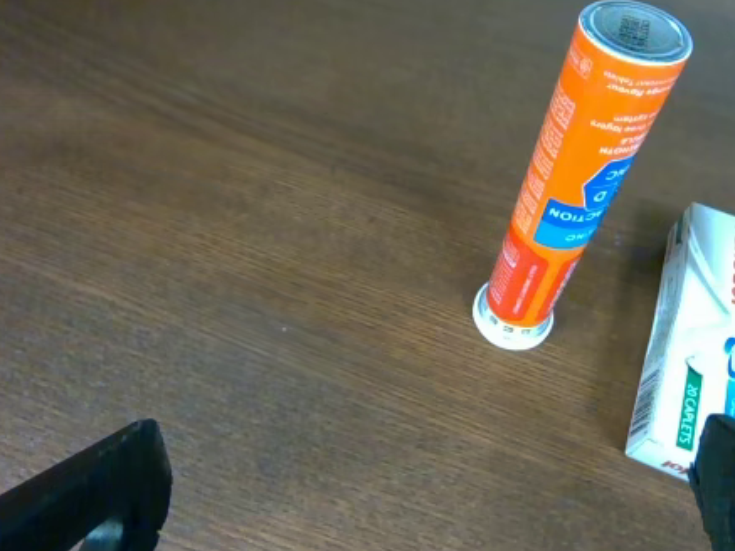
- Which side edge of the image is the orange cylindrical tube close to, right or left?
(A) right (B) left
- A
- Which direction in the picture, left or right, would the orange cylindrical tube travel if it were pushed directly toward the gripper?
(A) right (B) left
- B
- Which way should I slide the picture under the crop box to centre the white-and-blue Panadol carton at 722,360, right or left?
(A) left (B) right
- A
